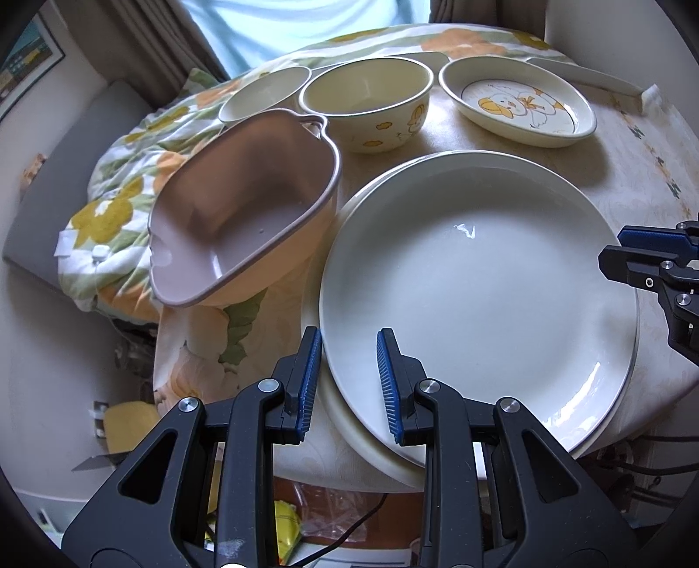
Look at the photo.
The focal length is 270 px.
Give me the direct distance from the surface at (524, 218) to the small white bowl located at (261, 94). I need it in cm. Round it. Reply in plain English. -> The distance of the surface at (524, 218) from the small white bowl located at (261, 94) is about 30 cm.
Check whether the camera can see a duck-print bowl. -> yes
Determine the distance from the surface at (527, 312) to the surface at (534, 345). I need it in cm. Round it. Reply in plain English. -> Measured in 3D, the distance from the surface at (527, 312) to the surface at (534, 345) is 2 cm.
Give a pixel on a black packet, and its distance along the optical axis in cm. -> No black packet in view, so I can't say.
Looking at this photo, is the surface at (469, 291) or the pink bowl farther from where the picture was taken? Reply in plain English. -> Seen from the camera, of the surface at (469, 291) and the pink bowl the further one is the pink bowl.
